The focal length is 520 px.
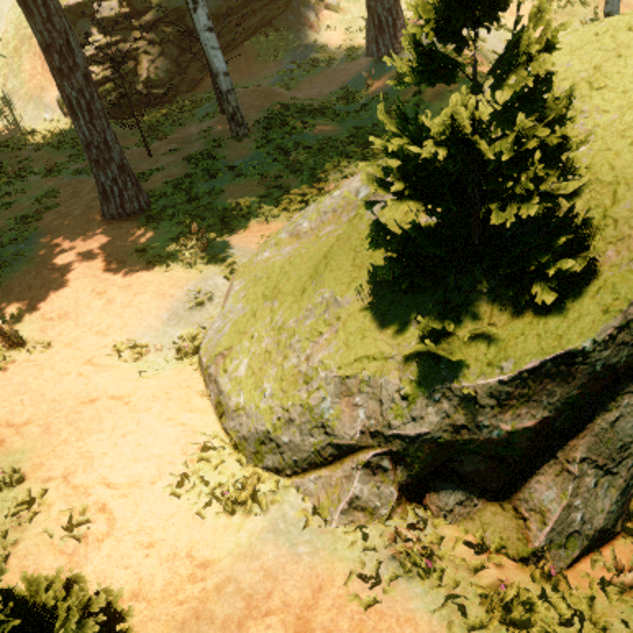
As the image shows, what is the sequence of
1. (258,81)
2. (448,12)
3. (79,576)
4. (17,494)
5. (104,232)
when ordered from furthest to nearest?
(258,81)
(104,232)
(17,494)
(448,12)
(79,576)

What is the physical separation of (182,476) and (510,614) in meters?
5.71

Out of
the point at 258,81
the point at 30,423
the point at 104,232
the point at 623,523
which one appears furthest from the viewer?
the point at 258,81

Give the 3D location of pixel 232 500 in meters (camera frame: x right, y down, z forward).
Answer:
(-1.40, 3.08, 8.33)

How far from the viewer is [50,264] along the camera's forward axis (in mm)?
15870

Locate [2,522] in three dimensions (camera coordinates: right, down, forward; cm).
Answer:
(-538, 355, 858)

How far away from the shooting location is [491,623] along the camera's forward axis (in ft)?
20.0

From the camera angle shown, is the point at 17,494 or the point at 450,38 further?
the point at 17,494

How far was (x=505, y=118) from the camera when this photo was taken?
6451mm

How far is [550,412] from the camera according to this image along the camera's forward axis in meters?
6.35

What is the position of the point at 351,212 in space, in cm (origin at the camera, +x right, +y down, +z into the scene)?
(69, -196, 1065)

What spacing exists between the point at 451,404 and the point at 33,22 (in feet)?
49.7

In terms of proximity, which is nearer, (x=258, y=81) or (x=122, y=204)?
(x=122, y=204)

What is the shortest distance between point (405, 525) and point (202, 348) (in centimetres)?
581

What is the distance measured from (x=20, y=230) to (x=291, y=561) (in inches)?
613

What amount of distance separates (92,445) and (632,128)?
1005cm

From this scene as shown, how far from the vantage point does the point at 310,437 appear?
26.2 ft

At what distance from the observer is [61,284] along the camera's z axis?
1480 centimetres

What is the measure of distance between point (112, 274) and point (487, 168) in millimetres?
10912

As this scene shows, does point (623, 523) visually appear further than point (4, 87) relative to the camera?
No

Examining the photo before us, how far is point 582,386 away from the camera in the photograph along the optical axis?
622 centimetres

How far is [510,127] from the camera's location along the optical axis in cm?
638

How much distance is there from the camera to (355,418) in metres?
7.56
